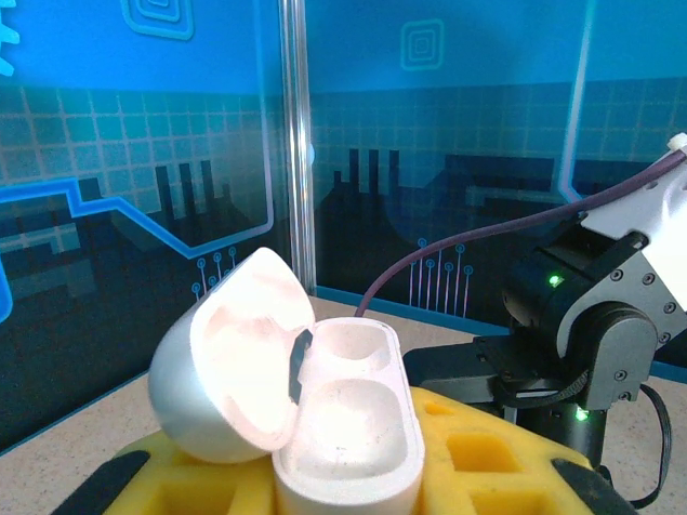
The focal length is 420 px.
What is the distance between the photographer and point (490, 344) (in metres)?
0.267

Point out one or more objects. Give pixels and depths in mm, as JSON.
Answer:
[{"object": "charging case", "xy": [321, 432], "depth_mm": 61}]

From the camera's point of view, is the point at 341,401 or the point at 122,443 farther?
the point at 122,443

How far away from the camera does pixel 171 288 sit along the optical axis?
68.4 centimetres

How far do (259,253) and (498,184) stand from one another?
0.683 metres

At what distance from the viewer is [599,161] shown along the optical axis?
0.618 meters

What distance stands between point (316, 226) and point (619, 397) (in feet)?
2.462

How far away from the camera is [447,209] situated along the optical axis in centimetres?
76.0

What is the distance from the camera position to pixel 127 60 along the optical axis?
1.859 feet

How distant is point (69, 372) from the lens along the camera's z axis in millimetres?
562

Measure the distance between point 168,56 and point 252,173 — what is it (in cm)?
24.4

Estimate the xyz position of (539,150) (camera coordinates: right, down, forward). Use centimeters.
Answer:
(30.6, -16.7, 65.5)

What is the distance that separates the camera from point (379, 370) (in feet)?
0.244

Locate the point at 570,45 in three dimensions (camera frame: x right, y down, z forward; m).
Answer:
(0.325, -0.303, 0.596)

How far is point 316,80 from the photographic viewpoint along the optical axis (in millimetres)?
822

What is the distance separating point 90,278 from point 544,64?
71.8 cm

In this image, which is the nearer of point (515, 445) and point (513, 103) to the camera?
point (515, 445)

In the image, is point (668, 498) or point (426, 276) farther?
point (426, 276)
